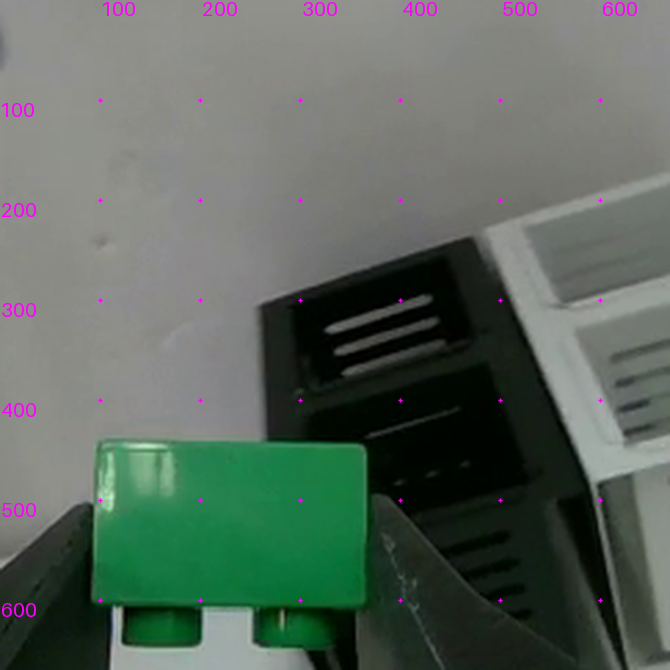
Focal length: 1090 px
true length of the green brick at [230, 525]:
3.1 centimetres.
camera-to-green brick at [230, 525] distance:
12.6 centimetres.
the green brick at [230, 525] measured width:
1.9 centimetres.
